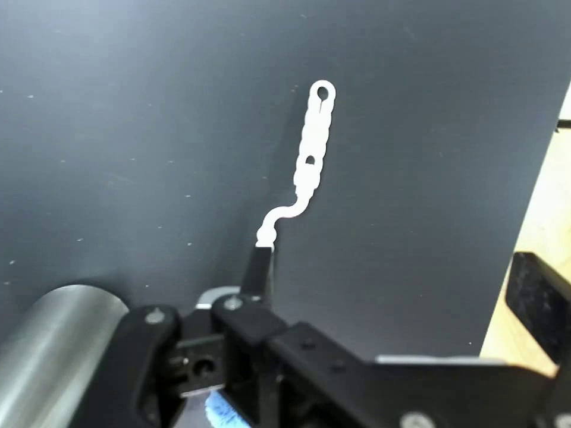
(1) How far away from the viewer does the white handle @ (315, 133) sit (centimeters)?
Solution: 40.8
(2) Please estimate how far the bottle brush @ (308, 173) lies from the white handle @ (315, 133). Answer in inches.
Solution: 1.5
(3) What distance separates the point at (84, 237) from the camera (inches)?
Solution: 15.9
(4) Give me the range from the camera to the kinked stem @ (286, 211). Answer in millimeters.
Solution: 421
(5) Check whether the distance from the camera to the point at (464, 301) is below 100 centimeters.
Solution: Yes
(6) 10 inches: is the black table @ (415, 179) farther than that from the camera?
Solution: Yes
